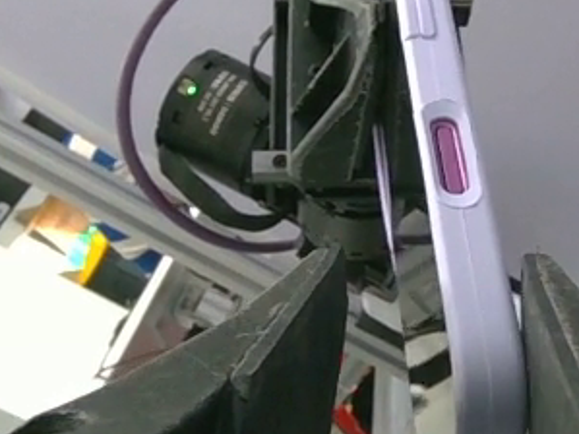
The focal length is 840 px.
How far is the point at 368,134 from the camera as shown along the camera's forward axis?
258 mm

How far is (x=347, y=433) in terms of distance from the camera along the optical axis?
1111mm

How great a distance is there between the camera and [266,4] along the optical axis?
0.693 metres

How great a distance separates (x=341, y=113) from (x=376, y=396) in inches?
40.21

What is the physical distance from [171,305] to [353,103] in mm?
757

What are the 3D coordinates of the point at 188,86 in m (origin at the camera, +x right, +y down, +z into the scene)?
(-0.044, -0.059, 0.393)

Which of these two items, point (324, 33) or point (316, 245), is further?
point (316, 245)

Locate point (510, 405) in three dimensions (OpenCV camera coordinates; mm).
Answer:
(34, 29, 128)

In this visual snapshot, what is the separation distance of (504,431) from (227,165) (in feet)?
0.902

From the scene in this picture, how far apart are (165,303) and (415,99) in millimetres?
829

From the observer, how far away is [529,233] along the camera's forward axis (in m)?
0.755

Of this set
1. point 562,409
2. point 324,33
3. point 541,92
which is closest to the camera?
point 562,409

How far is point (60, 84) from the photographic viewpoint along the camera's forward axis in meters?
0.783

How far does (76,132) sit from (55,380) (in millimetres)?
2833

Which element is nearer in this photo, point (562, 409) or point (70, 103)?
point (562, 409)

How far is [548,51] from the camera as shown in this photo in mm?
663

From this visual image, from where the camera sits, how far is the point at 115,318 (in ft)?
12.805

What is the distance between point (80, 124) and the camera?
792mm

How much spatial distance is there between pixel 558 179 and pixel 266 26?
0.286m

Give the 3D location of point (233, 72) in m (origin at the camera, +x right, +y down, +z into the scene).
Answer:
(-0.025, -0.067, 0.399)

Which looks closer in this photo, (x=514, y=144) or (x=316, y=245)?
(x=316, y=245)

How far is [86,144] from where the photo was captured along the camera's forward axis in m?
0.817

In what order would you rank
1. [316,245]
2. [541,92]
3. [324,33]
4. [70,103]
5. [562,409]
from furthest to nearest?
1. [70,103]
2. [541,92]
3. [316,245]
4. [324,33]
5. [562,409]
